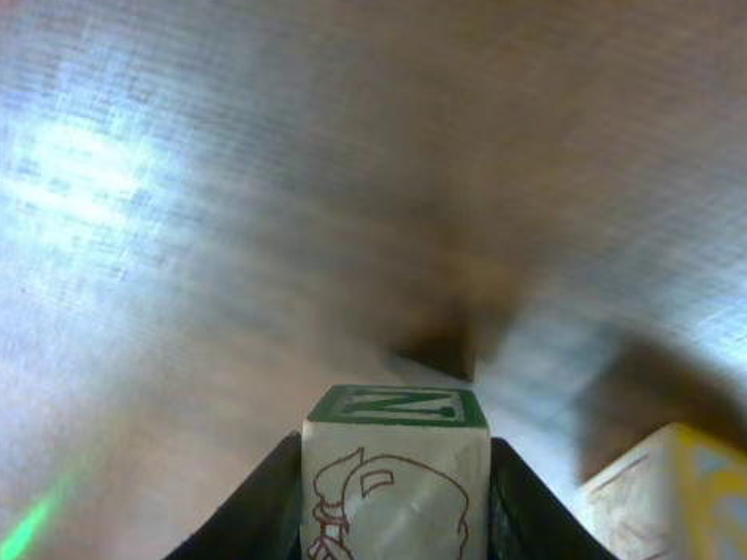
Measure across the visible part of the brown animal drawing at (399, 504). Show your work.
Actual size ≈ 2.3 cm
Edge pixels: (314, 504), (468, 504)
Size in the image = 468 − 314 = 154 px
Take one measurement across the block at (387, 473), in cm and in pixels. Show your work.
Actual size ≈ 2.8 cm
Edge pixels: (302, 473), (489, 473)
Size in the image = 489 − 302 = 187 px
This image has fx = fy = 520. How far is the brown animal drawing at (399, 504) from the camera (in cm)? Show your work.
Depth = focal length × actual size / size in the image = 520 × 2.3 / 154 = 7.8 cm
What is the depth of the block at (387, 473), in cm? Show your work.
Depth = focal length × actual size / size in the image = 520 × 2.8 / 187 = 7.8 cm
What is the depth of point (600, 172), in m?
0.07
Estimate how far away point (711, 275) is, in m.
0.08
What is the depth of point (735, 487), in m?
0.09
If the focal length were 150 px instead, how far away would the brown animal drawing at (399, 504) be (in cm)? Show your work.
Depth = focal length × actual size / size in the image = 150 × 2.3 / 154 = 2.2 cm
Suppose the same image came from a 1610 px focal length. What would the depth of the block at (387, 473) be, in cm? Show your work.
Depth = focal length × actual size / size in the image = 1610 × 2.8 / 187 = 24.1 cm
